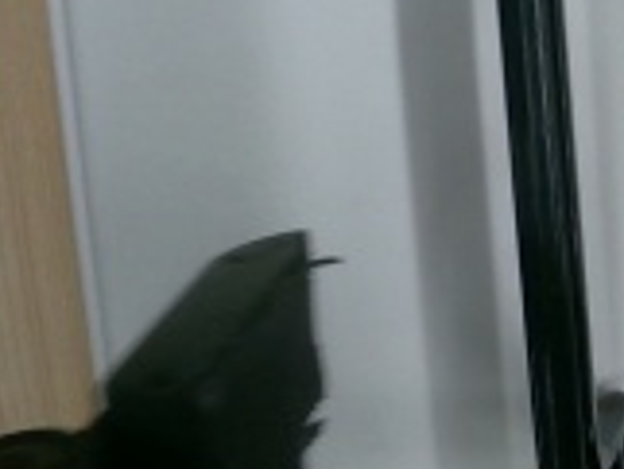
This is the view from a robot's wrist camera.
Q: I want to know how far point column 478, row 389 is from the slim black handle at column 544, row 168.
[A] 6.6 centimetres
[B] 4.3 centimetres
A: A
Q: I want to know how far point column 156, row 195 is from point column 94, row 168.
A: 0.9 centimetres.
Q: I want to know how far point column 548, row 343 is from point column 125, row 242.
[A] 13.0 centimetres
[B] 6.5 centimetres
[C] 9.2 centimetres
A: B
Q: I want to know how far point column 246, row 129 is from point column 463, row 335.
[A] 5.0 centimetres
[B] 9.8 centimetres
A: A
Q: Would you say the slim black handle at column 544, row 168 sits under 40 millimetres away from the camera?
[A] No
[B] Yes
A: A
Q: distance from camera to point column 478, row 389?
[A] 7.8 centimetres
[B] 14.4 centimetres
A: B
